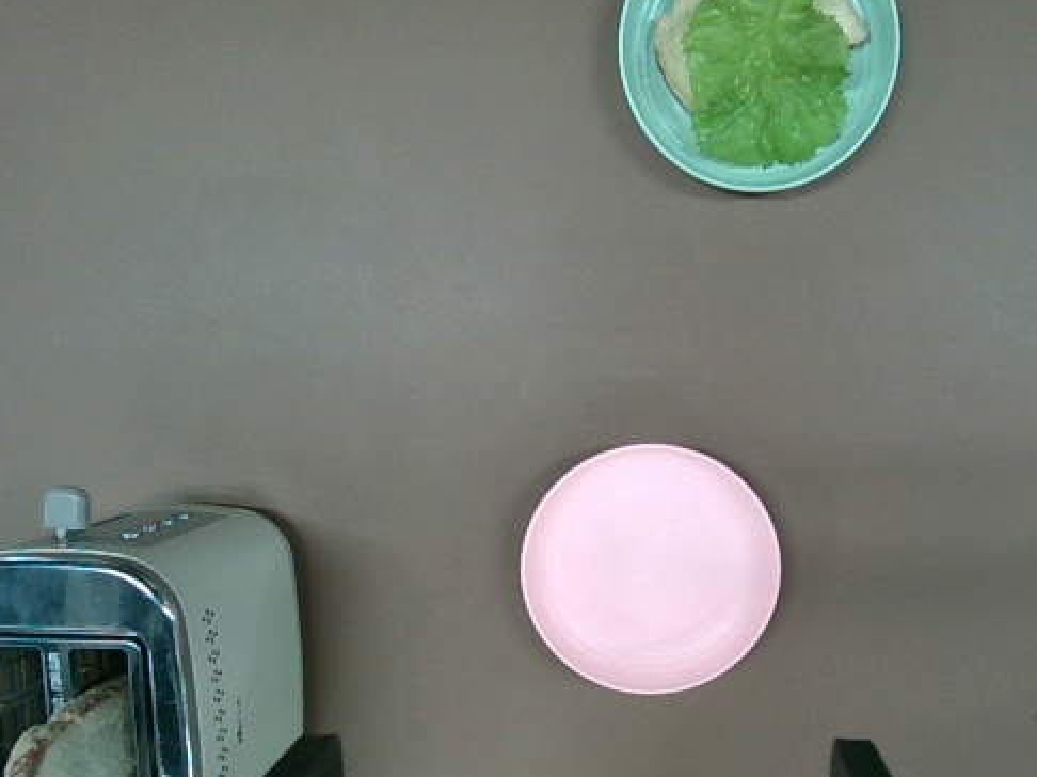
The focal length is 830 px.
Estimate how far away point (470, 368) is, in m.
0.64
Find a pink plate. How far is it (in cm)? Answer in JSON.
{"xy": [653, 568], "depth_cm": 65.8}
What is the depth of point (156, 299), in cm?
63.1
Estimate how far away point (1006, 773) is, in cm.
68.5
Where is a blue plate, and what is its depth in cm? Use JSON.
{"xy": [643, 67], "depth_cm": 58.8}
